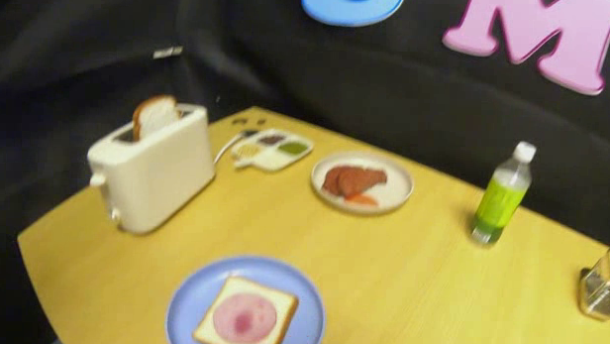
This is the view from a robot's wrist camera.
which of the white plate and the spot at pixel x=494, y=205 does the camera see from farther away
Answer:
white plate
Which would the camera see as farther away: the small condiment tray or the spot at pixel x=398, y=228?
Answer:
small condiment tray
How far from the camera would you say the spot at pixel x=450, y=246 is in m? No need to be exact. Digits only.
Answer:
0.47
